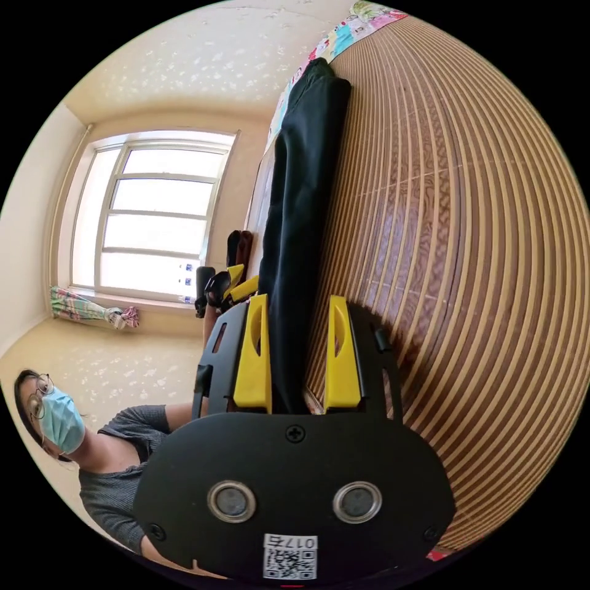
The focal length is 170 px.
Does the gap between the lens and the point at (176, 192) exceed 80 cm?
Yes
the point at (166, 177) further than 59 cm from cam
Yes
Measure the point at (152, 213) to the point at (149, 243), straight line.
Estimated: 24.8 cm.
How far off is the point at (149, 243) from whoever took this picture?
The camera is 108.4 cm from the point at (149, 243).
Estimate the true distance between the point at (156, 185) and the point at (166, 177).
Approximately 11.0 cm.
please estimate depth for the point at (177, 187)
It's about 104.9 cm away.
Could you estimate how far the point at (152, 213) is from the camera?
The camera is 102.4 cm from the point at (152, 213).
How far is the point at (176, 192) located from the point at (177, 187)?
The distance is about 4.5 cm.
